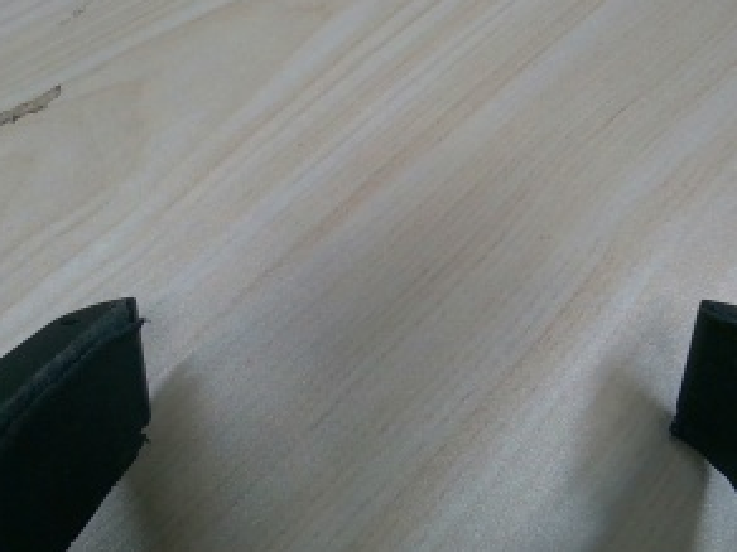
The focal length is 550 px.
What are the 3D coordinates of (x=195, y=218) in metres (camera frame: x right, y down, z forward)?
(-0.039, -0.013, 0.123)

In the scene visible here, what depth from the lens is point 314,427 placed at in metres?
0.10

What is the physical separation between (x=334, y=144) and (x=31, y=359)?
0.08 metres

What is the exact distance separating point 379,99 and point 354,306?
0.187 ft

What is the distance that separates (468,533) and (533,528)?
1.2cm

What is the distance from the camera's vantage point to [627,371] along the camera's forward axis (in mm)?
110

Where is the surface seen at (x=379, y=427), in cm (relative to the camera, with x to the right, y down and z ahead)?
(0.2, 2.9, 10.4)

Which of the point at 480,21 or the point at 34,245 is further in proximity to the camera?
the point at 480,21

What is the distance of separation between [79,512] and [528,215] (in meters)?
0.10

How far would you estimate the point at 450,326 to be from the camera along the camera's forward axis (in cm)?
11.3

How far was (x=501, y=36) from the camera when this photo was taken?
15.0 centimetres

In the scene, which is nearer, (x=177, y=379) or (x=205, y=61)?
(x=177, y=379)

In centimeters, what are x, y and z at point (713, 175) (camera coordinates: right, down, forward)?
(8.2, -2.4, 13.1)

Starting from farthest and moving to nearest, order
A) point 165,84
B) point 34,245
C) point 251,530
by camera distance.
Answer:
point 165,84 > point 34,245 > point 251,530

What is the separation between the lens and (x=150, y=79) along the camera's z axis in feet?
0.46

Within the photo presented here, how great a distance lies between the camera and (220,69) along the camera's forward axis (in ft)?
0.47

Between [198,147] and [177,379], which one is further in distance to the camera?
[198,147]

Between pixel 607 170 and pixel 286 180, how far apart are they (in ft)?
0.25

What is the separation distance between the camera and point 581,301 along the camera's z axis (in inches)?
4.57

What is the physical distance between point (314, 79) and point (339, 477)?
98 mm

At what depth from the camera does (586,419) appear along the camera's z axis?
105 mm

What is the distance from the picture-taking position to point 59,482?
0.217ft

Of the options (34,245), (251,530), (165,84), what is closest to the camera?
(251,530)
